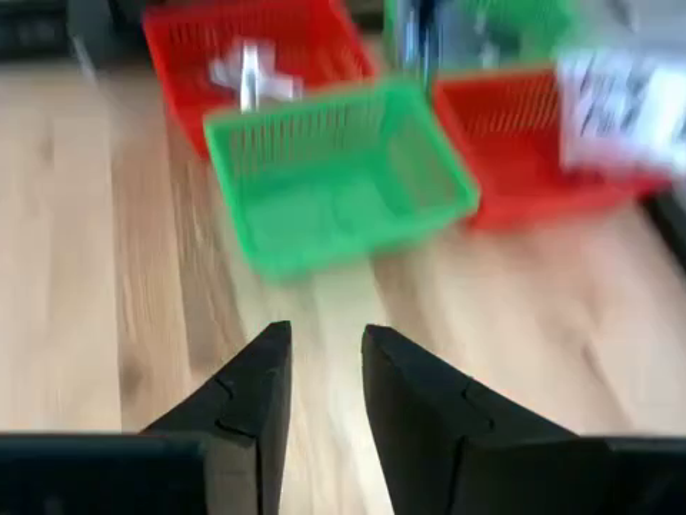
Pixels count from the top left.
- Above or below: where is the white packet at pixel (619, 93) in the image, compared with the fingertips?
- above
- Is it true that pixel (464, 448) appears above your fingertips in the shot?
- no
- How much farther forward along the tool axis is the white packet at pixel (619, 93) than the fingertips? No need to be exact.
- 23 cm
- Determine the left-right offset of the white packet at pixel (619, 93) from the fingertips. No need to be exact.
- 21 cm right
